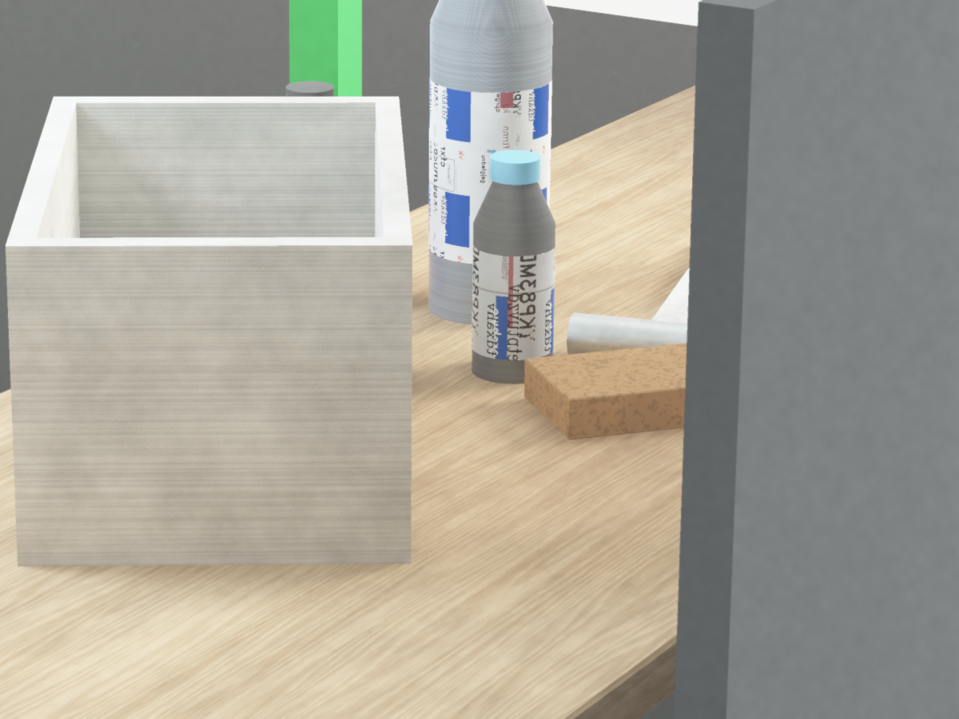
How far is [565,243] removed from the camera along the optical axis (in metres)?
2.19

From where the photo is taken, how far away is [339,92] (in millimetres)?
4570

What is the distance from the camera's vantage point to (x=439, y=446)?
180.6cm

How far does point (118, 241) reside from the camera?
1.59 meters

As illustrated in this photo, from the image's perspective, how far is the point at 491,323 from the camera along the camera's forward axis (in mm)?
1899

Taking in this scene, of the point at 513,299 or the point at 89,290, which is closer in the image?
the point at 89,290

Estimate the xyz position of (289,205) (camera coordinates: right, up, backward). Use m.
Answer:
(-0.111, 0.090, -1.875)

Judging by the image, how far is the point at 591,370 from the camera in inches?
73.12

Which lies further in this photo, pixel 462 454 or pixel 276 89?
pixel 276 89

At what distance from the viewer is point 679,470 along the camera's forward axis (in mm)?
1773

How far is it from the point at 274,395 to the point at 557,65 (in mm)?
4952

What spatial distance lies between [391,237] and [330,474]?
0.12 metres

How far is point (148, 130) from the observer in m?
1.86

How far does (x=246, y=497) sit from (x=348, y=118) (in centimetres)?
31.6

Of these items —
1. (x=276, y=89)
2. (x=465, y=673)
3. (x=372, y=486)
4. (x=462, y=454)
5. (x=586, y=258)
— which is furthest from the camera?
(x=276, y=89)

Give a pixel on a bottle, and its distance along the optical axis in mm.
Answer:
(512, 271), 1885 mm

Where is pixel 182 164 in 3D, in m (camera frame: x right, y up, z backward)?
(-0.172, 0.113, -1.864)

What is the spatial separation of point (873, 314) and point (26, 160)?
4743mm
